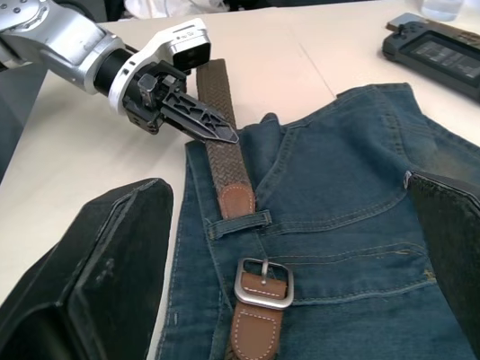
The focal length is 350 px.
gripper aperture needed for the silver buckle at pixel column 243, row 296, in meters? roughly 0.042 meters
